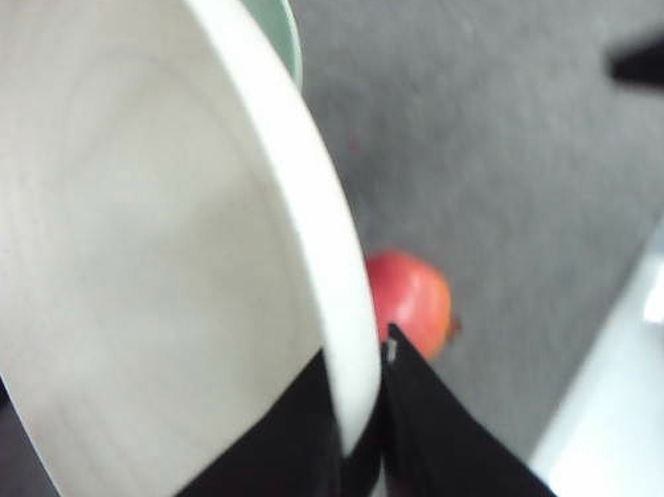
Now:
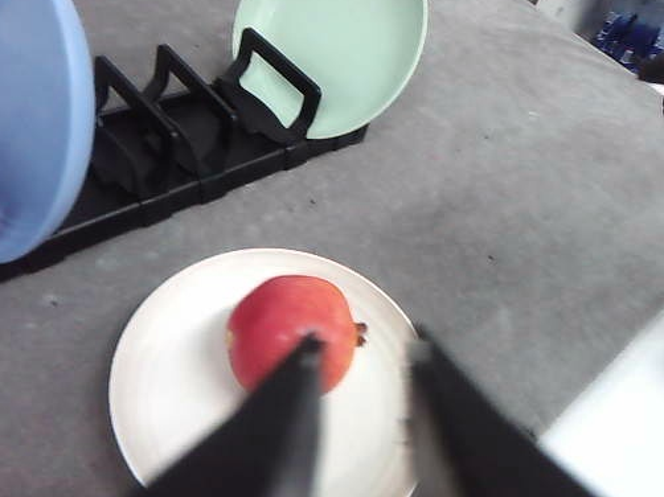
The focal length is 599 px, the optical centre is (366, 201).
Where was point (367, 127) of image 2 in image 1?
hidden
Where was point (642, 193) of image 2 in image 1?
[604, 107]
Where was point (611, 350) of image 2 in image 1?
[582, 353]
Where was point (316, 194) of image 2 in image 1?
hidden
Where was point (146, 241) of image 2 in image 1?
hidden
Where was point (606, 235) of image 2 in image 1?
[567, 189]
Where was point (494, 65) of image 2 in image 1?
out of view
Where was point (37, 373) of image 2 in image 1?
out of view
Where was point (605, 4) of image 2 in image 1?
out of view
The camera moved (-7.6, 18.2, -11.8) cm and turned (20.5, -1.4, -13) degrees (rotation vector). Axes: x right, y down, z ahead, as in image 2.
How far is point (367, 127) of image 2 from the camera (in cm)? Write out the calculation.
In image 1: hidden, so can't triangulate
Depth ≈ 61.0 cm
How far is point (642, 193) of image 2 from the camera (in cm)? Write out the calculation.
In image 1: (604, 107)
Lens distortion: small
With the camera's turn undone = (604, 107) rotated by (-20.5, 1.4, 13) degrees = (618, 383)
Parallax in y = 383 - 193 = 190 px
Pixels from centre = 383 - 201 = 182 px
Depth = (focal length · move down - pixels from centre · move ahead) / parallax = (599 · 18.2 - 182 · (-11.8)) / 190 = (10901.8 - (-2147.6)) / 190 = 13049.4 / 190 = 68.7 cm
